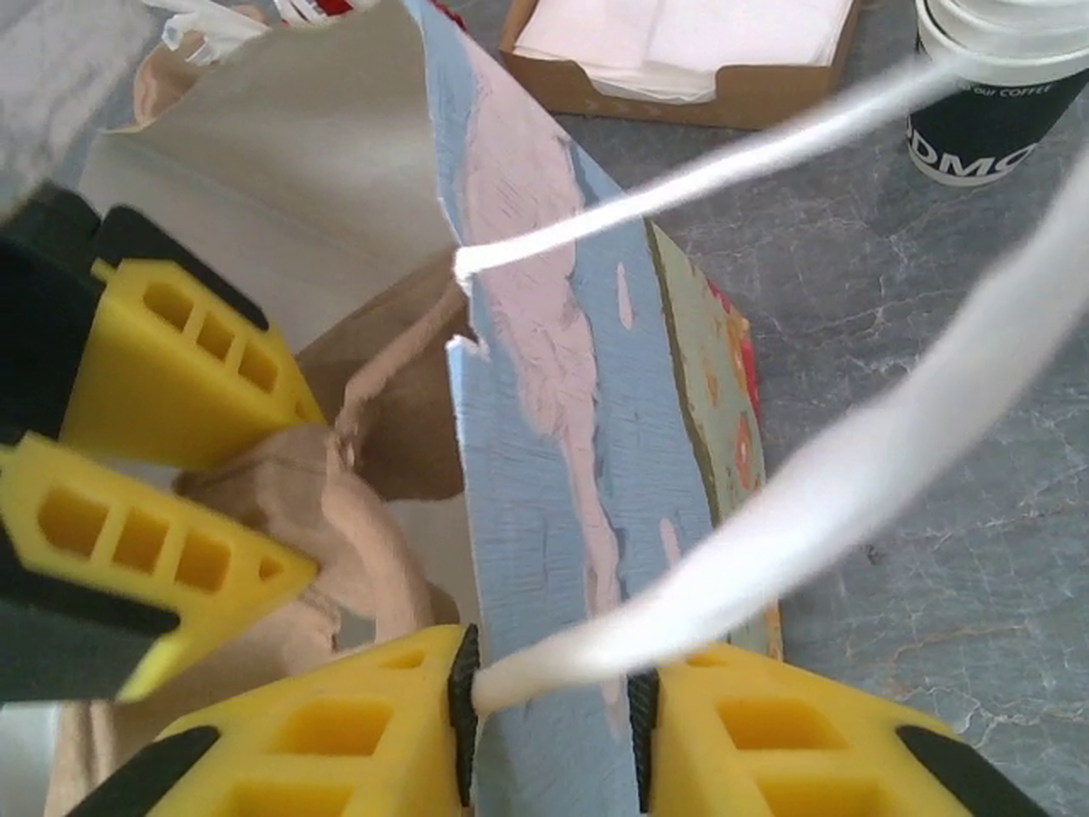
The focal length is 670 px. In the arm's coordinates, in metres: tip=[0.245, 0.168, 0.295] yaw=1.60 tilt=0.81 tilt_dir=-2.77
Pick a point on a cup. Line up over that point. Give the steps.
Cup: at (965, 140)
Going straight down, the gripper lands at: (554, 653)
Offset right in the picture: about 0.136 m
Offset up in the picture: about 0.226 m
Picture right, in the arm's axes = (cos(yaw), sin(yaw)) = (cos(1.60), sin(1.60)) = (-0.029, 1.000)
Picture up, in the arm's axes = (-sin(yaw), cos(yaw)) = (-1.000, -0.029)
Move = offset right * picture right + offset up * picture up = 0.136 * (-0.029, 1.000) + 0.226 * (-1.000, -0.029) = (-0.230, 0.129) m
New position = tip + move = (0.245, 0.168) + (-0.230, 0.129) = (0.015, 0.297) m
Length of the move = sqrt((-0.230)^2 + 0.129^2) = 0.264 m
Lined up to begin with (within 0.02 m)? 0.264 >= 0.02, so no
